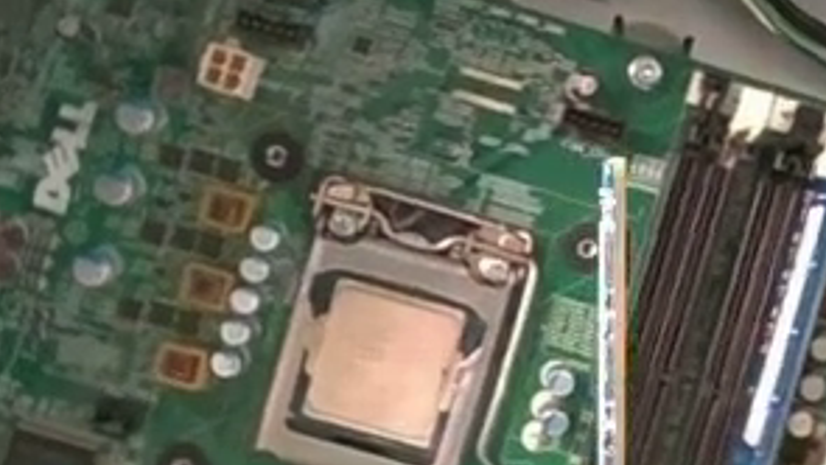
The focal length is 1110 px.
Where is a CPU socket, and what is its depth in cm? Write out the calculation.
Position in the image: (415, 287)
Edges: (288, 328), (506, 380)
Span in the image = sqrt((506 - 288)**2 + (380 - 328)**2) = 224 px
True span ~ 5.1 cm
Distance = focal length * true span / span in the image = 1110 * 5.1 / 224 = 25.3 cm
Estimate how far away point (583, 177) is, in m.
0.26
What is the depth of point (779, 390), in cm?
23.6
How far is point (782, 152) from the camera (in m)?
0.25
